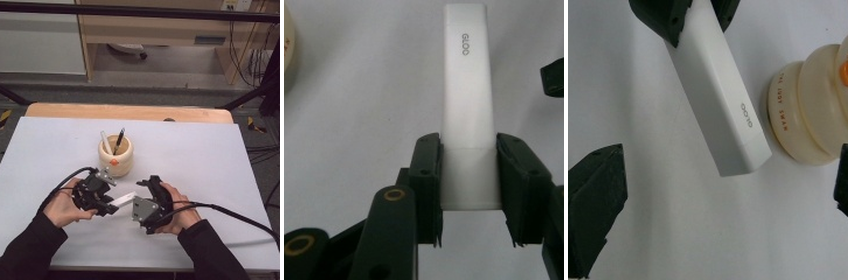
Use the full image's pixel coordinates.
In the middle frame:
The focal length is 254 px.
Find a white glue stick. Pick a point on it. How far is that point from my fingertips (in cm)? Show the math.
Where the fingertips would meet: at (463, 156), depth ≈ 11.4 cm
White glue stick: at (468, 105), depth ≈ 8.5 cm
Forward = object depth - fingertip depth = 8.5 - 11.4 = -2.9 cm
Right of the fingertips ≈ 0.0 cm
Down from the fingertips ≈ -1.9 cm
Distance = sqrt(forward^2 + right^2 + down^2) = sqrt((-2.9)^2 + 0.0^2 + (-1.9)^2) = 3.5 cm
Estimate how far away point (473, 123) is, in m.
0.084
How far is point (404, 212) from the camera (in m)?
0.062
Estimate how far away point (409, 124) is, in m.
0.174
